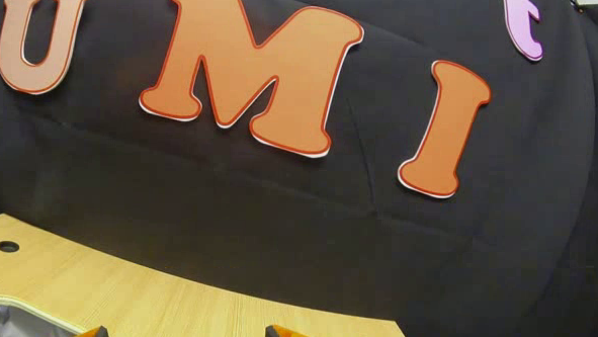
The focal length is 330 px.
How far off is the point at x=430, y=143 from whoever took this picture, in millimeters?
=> 615 mm
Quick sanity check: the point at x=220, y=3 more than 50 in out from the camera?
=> no
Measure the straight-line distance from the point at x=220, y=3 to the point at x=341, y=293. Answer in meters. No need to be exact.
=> 0.71 m
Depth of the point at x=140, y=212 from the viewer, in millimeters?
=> 590 mm
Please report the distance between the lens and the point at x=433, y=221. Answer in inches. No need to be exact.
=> 26 in
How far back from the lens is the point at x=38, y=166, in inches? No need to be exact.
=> 21 in
